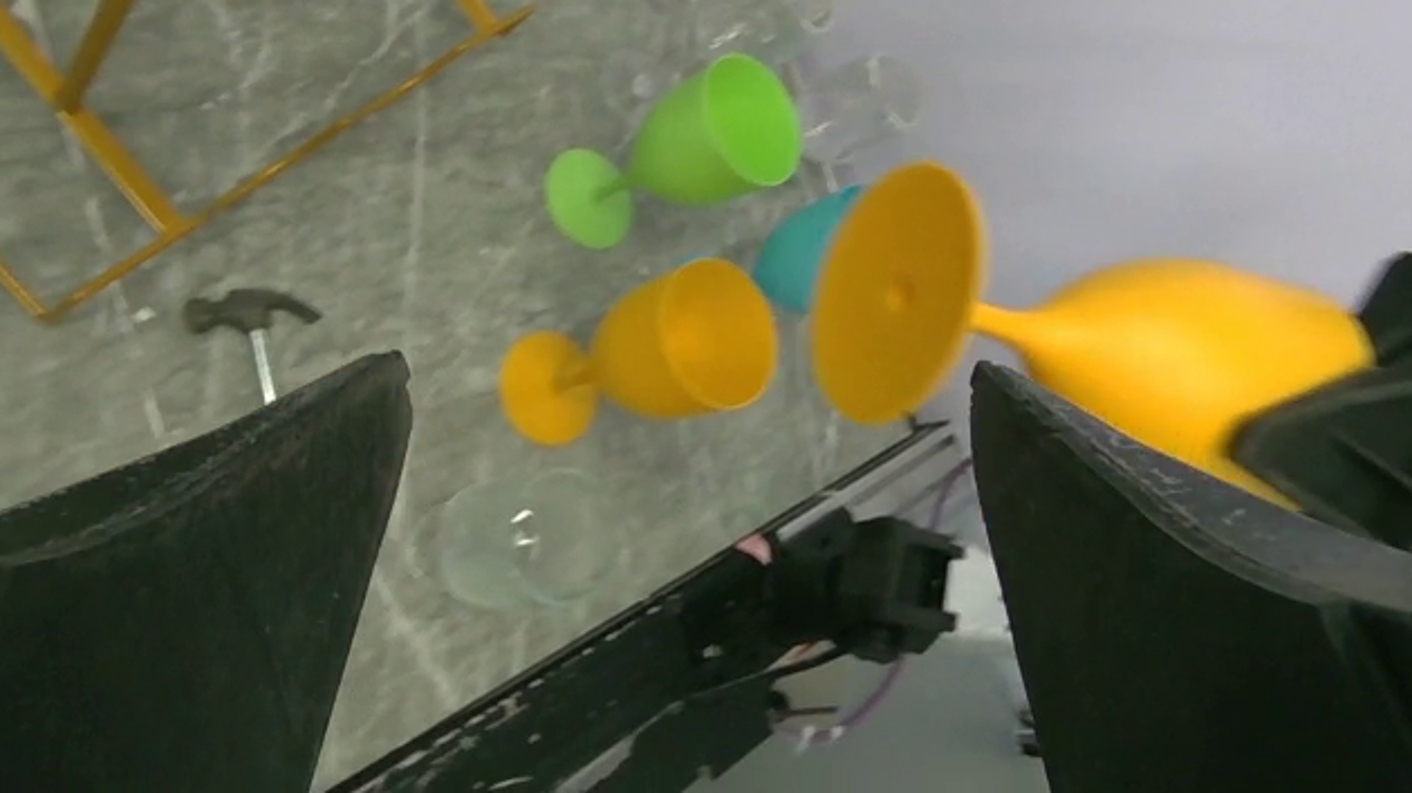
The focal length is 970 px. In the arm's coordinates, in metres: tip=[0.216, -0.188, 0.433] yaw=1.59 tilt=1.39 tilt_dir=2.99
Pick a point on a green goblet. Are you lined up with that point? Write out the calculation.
Green goblet: pixel (704, 171)
Going straight down, the gripper lands at: (40, 582)
Offset right in the image ≈ 0.245 m
Offset up in the image ≈ 0.247 m
Image right, in the arm's axes = (cos(yaw), sin(yaw)) = (cos(1.59), sin(1.59)) = (-0.019, 1.000)
Image up, in the arm's axes = (-sin(yaw), cos(yaw)) = (-1.000, -0.019)
Move = offset right × image right + offset up × image up = 0.245 × (-0.019, 1.000) + 0.247 × (-1.000, -0.019) = (-0.252, 0.240) m
Target = tip + move = (0.216, -0.188) + (-0.252, 0.240) = (-0.036, 0.052) m
Length of the move = √((-0.252)² + 0.240²) = 0.348 m
Lined up (within 0.02 m)? 0.348 ≥ 0.02, so no
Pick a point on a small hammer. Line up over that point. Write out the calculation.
Small hammer: pixel (243, 310)
Going straight down, the gripper lands at: (40, 582)
Offset right in the image ≈ 0.051 m
Offset up in the image ≈ 0.138 m
Image right, in the arm's axes = (cos(yaw), sin(yaw)) = (cos(1.59), sin(1.59)) = (-0.019, 1.000)
Image up, in the arm's axes = (-sin(yaw), cos(yaw)) = (-1.000, -0.019)
Move = offset right × image right + offset up × image up = 0.051 × (-0.019, 1.000) + 0.138 × (-1.000, -0.019) = (-0.139, 0.048) m
Target = tip + move = (0.216, -0.188) + (-0.139, 0.048) = (0.077, -0.140) m
Length of the move = √((-0.139)² + 0.048²) = 0.147 m
Lined up already (within 0.02 m)? 0.147 ≥ 0.02, so no
